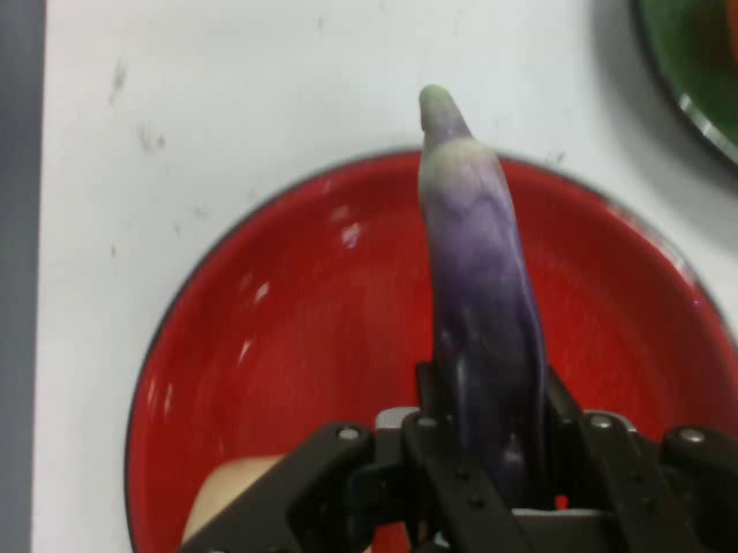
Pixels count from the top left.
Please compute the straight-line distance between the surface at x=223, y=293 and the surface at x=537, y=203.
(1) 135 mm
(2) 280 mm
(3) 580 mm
(1)
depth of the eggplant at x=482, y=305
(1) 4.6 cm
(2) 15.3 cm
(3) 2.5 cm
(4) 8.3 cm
(2)
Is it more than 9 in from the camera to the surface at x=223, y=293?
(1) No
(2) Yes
(2)
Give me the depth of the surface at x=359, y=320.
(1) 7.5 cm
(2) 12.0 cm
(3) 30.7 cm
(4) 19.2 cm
(3)
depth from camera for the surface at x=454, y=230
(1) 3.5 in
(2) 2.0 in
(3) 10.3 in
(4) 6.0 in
(4)
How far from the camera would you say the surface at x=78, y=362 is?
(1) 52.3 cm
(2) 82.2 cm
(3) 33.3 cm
(3)
